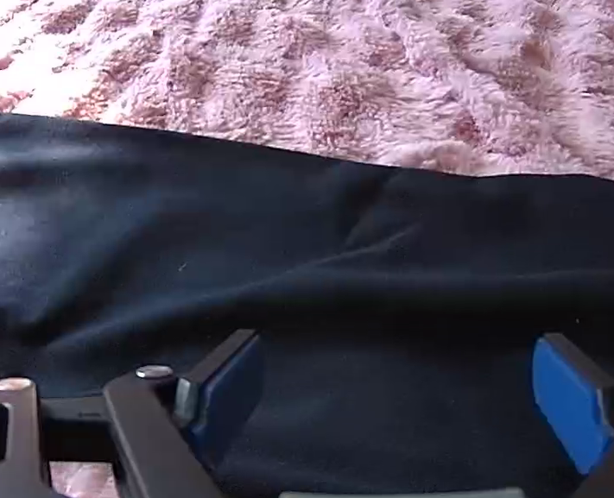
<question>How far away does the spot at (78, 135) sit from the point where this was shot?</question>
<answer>Looking through the camera, the spot at (78, 135) is about 390 millimeters away.</answer>
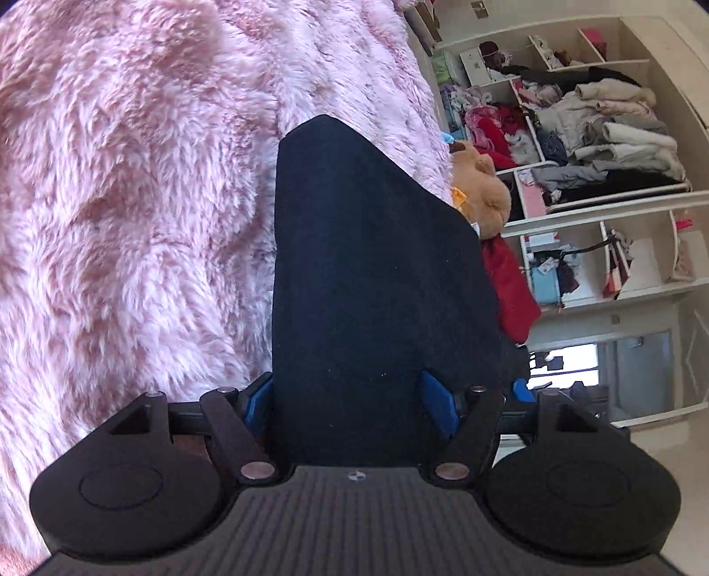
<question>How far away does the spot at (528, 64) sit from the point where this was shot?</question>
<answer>Looking through the camera, the spot at (528, 64) is about 1907 millimeters away.</answer>
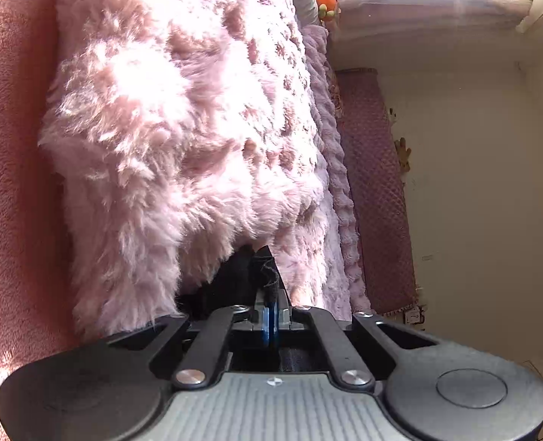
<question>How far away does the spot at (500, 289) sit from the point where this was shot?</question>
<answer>Looking through the camera, the spot at (500, 289) is about 2049 millimeters away.</answer>
